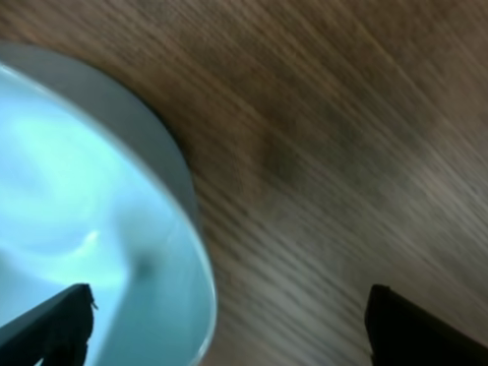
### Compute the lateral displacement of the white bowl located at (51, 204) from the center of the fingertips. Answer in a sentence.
The side offset from the fingertips to the white bowl located at (51, 204) works out to 66 millimetres to the left.

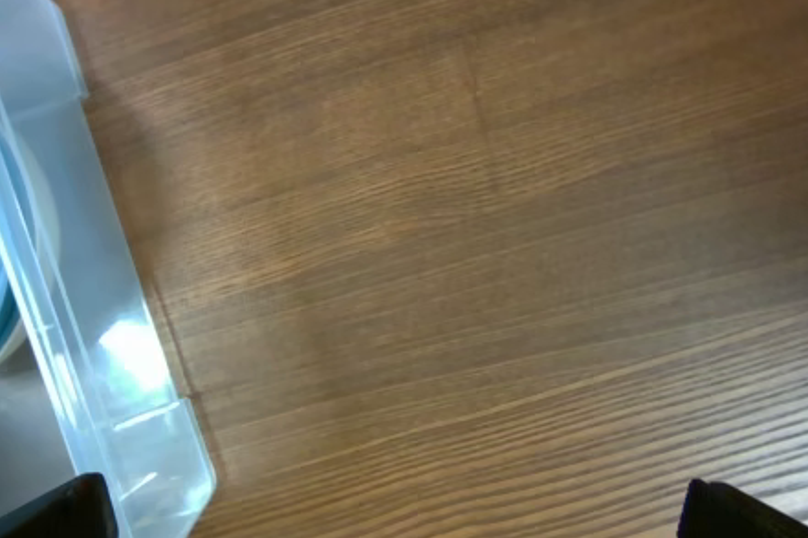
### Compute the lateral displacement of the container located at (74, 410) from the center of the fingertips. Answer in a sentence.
The side offset from the fingertips to the container located at (74, 410) works out to 158 millimetres to the left.

